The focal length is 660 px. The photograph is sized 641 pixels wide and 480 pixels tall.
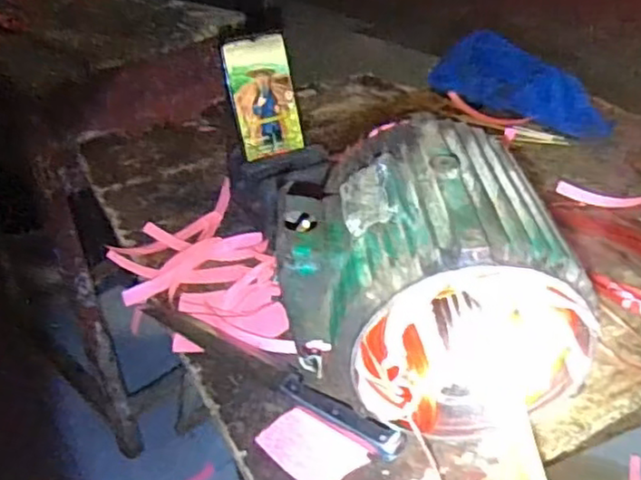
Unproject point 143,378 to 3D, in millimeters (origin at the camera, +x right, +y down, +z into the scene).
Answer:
(-335, 262, 1248)

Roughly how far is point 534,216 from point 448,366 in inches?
5.56

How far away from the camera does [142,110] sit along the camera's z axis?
1022mm

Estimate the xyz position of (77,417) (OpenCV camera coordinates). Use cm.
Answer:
(-47.0, 34.3, 127.2)

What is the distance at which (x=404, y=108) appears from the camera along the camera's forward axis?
1.042 m

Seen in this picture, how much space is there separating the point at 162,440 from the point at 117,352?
0.694 feet

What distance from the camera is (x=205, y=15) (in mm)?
1039

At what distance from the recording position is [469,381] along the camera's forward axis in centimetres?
53.1

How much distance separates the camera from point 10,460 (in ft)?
4.068

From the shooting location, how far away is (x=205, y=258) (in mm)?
730

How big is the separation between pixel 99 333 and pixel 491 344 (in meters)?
0.788

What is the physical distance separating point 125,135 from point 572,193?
0.636m

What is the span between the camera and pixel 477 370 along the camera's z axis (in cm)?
53.3

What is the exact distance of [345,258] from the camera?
1.570 feet

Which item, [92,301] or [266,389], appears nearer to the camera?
[266,389]

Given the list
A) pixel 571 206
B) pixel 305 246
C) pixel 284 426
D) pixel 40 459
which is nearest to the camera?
pixel 305 246

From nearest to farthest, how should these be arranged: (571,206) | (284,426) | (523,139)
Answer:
(284,426) < (571,206) < (523,139)

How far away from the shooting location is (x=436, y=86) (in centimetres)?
104.0

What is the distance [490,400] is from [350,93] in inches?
26.15

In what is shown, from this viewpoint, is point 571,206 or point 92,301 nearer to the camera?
point 571,206

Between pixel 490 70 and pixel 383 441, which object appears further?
pixel 490 70

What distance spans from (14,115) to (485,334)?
0.805 m

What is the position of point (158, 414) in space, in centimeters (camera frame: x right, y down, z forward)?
(-31.4, 33.8, 127.8)
